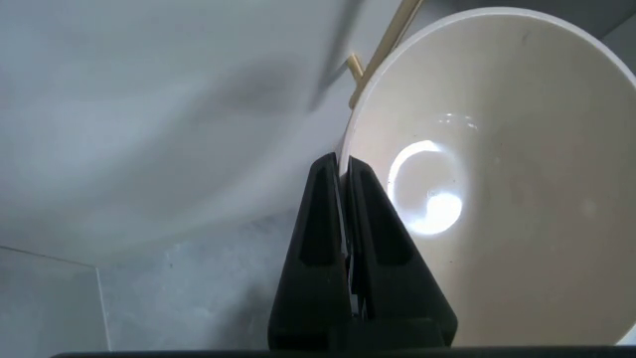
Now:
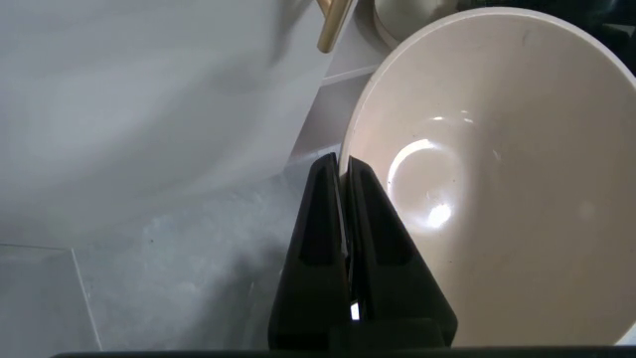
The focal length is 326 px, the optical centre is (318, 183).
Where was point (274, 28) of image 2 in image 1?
[314, 89]
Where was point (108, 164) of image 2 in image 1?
[156, 191]
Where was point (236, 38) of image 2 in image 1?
[282, 96]
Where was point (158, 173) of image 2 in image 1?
[193, 201]
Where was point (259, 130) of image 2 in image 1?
[286, 168]
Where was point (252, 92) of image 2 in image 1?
[287, 137]
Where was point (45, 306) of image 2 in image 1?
[70, 320]
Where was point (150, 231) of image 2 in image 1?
[171, 255]
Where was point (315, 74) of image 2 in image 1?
[341, 123]
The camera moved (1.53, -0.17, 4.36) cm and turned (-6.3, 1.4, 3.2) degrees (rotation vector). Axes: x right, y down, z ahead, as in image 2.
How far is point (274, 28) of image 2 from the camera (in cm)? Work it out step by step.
Same point in image 1: (314, 89)
Lens distortion: small
Corrected for the turn = (314, 89) rotated by (6.3, -1.4, -3.2) degrees = (299, 49)
Parallax in x = 299 - 274 = 25 px
Pixels from centre = 299 - 318 = -19 px
Depth = (focal length × move right - pixels from centre × move ahead) / parallax = (326 × 1.53 - (-19) × 4.36) / 25 = (498.78 - (-82.84)) / 25 = 581.62 / 25 = 23.3 cm
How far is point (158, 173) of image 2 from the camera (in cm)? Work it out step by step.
Same point in image 1: (193, 201)
Lens distortion: small
Corrected for the turn = (193, 201) rotated by (6.3, -1.4, -3.2) degrees = (184, 172)
Parallax in x = 184 - 158 = 26 px
Pixels from centre = 184 - 318 = -134 px
Depth = (focal length × move right - pixels from centre × move ahead) / parallax = (326 × 1.53 - (-134) × 4.36) / 26 = (498.78 - (-584.24)) / 26 = 1083.02 / 26 = 41.7 cm
